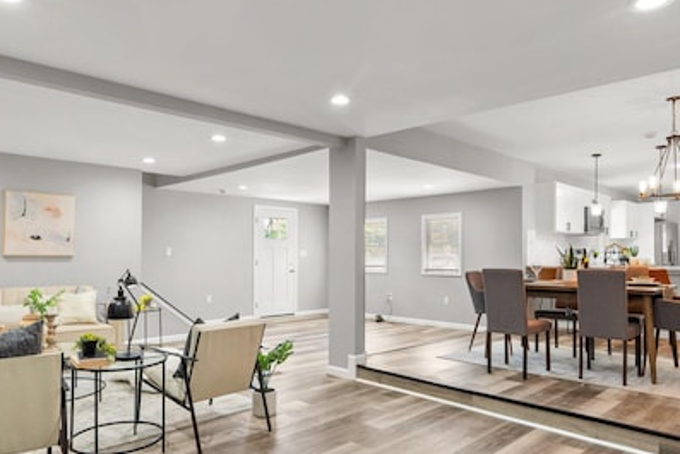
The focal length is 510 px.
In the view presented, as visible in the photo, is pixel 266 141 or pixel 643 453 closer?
pixel 643 453

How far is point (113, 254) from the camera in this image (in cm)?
661

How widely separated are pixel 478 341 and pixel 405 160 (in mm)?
2729

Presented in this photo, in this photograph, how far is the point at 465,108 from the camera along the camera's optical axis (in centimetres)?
411

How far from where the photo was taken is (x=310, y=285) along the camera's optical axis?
393 inches

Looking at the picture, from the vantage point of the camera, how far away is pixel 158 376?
3.70 meters

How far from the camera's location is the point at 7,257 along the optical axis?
574 cm

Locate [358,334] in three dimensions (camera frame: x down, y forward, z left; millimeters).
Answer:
(1055, 4965, -183)

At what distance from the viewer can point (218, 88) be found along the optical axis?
364cm

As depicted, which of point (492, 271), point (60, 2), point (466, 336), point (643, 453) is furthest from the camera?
point (466, 336)

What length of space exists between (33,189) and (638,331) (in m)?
6.45

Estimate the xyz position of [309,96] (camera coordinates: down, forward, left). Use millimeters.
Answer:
(-950, 3825, 227)

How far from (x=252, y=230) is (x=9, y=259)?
3.95 metres

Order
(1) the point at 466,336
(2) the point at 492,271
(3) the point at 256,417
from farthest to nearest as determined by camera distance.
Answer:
(1) the point at 466,336
(2) the point at 492,271
(3) the point at 256,417

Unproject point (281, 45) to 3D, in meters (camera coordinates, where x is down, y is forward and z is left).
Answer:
(-1.01, 2.93, 0.33)

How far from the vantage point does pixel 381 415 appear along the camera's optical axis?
3.81 metres

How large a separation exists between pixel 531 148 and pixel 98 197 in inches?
217

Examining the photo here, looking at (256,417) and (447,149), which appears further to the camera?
(447,149)

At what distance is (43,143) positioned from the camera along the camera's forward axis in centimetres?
529

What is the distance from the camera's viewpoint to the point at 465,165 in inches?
250

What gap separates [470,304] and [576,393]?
396cm

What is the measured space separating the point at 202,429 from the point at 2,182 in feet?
13.2

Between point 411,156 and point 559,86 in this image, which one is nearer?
point 559,86
